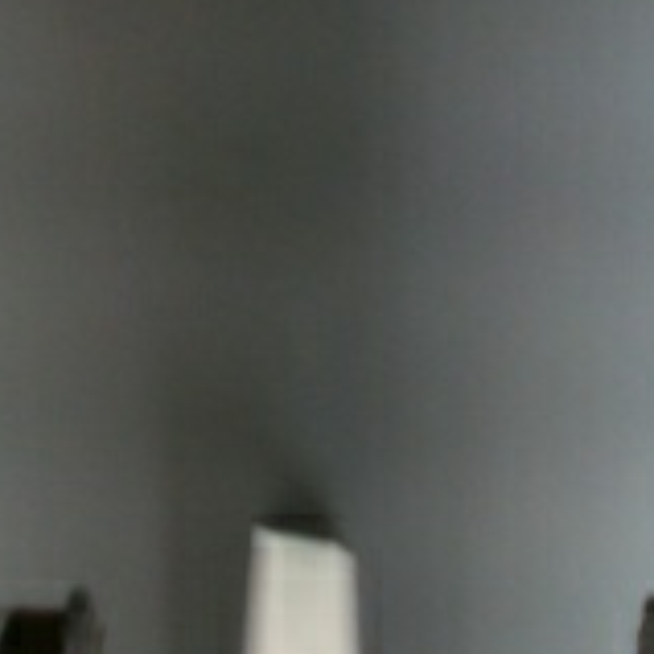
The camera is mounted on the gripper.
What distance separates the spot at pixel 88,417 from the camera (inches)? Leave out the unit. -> 6.1
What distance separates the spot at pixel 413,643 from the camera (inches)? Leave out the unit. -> 6.6
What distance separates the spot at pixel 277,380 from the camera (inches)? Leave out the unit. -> 6.0
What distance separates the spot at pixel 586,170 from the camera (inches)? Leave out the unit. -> 5.5
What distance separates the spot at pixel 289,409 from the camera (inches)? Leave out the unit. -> 6.0
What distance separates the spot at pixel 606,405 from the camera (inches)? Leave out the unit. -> 6.0
